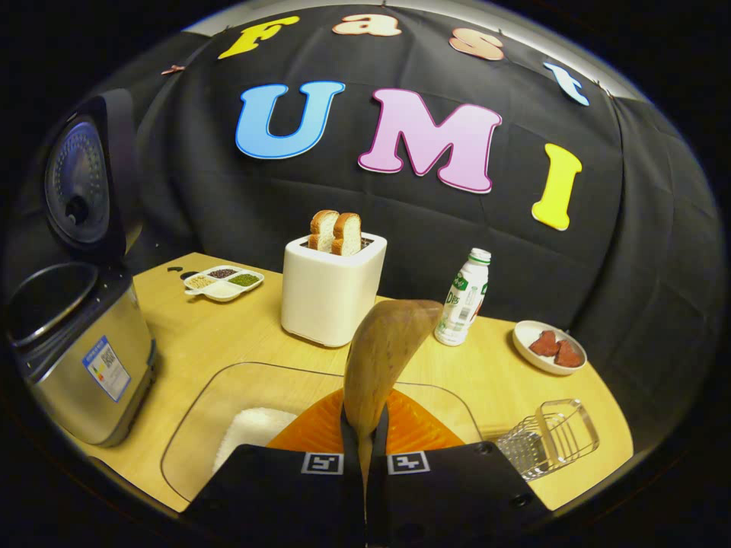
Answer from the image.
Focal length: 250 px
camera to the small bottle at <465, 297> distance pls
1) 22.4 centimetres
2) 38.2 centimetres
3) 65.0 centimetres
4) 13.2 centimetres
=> 2
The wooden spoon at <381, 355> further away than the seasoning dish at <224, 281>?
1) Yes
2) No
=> 2
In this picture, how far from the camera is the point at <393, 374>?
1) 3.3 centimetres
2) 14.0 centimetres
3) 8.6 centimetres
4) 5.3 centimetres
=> 3
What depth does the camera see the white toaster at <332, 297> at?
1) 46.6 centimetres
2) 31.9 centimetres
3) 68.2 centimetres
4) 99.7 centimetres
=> 2
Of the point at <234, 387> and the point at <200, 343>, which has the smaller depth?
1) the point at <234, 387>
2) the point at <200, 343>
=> 1
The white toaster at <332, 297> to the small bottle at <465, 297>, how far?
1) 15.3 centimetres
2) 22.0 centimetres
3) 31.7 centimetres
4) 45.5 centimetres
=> 2
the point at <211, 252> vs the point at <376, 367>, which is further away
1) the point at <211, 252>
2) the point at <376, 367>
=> 1
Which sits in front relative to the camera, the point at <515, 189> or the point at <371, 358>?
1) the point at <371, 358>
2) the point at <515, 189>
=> 1
